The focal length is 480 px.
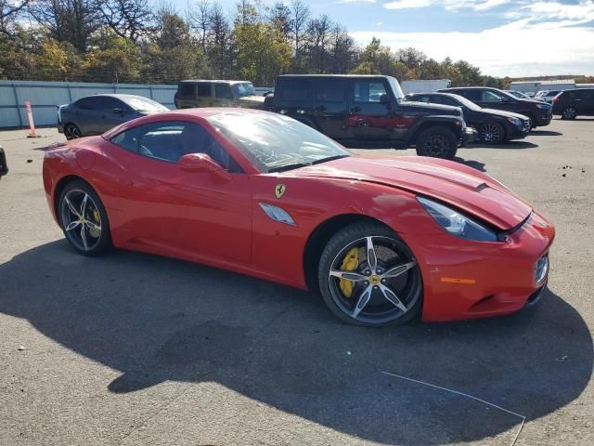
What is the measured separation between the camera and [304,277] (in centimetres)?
341

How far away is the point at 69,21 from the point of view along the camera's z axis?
4066 centimetres

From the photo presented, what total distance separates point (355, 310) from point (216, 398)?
113cm

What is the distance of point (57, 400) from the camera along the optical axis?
8.27 feet

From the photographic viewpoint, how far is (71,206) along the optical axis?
4.72 m

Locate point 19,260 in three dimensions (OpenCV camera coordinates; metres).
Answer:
(-2.64, 0.36, 4.61)

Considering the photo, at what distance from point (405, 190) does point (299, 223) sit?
74 centimetres

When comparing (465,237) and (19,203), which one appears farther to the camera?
(19,203)

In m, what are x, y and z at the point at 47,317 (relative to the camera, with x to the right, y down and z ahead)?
(-1.79, 0.68, 3.47)

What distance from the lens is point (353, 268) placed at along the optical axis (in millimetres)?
3242

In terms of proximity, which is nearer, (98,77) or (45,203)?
(45,203)

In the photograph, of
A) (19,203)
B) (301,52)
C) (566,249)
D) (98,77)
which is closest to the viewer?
(566,249)

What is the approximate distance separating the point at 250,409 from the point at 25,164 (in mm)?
10516

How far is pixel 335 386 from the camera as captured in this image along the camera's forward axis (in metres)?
2.60

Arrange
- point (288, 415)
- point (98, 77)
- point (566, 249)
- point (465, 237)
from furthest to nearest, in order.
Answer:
point (98, 77) → point (566, 249) → point (465, 237) → point (288, 415)

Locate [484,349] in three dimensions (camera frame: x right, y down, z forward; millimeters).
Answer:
(1130, 762, 2912)

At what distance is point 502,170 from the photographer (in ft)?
32.0

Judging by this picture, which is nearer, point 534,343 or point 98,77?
point 534,343

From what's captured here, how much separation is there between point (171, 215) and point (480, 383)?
2590 mm

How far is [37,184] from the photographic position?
847 cm

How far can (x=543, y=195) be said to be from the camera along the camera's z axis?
7.29 meters

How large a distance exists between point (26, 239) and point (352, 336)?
13.1ft

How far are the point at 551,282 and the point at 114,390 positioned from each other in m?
3.32
